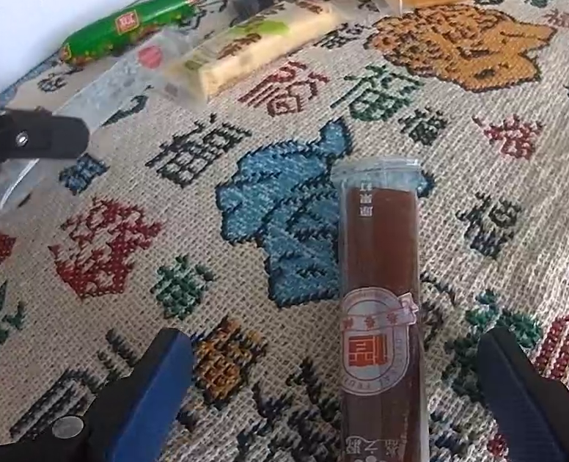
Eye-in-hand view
> What is the distance between the camera and pixel 424,303 (cm)?
13.0cm.
> Pixel 476,119: how much farther than pixel 518,430 (cm)?
Depth difference is 9.3cm.
> Find the depth of pixel 388,408. Answer in cm.
About 9.6cm from the camera.
> Range to pixel 452,9 (cm)?
Maybe 23.4cm.
